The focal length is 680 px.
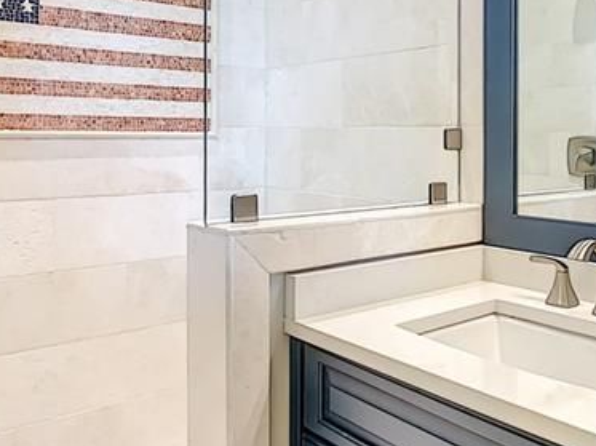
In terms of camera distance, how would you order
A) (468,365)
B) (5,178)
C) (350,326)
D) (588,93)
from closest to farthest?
(468,365)
(350,326)
(588,93)
(5,178)

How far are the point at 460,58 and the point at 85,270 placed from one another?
1260 mm

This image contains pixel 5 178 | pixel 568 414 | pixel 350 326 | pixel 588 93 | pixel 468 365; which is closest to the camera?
pixel 568 414

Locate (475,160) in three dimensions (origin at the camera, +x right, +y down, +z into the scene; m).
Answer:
(0.45, -0.16, 1.67)

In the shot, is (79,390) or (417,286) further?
(79,390)

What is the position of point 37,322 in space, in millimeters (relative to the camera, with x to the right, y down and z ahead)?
(-742, 277, 2023)

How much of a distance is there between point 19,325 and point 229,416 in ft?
3.09

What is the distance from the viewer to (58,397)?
208 cm

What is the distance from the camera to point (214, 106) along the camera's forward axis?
1471 mm

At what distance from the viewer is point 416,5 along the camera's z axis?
1713 mm

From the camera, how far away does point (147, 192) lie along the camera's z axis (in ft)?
7.16

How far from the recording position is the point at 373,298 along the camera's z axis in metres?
1.43

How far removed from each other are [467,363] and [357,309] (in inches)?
14.4

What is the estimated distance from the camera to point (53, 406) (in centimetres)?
207

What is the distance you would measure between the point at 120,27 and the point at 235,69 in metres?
0.73

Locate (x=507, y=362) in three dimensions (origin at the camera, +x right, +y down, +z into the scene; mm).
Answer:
(442, 289, 1428)

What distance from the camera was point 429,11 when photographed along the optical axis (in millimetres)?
1700

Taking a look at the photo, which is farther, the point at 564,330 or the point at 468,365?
the point at 564,330

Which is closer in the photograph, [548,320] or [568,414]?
[568,414]

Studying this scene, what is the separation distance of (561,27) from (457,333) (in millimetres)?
764

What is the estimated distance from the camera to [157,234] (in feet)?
7.27

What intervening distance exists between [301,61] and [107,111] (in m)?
0.73

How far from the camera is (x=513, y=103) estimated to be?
5.19ft
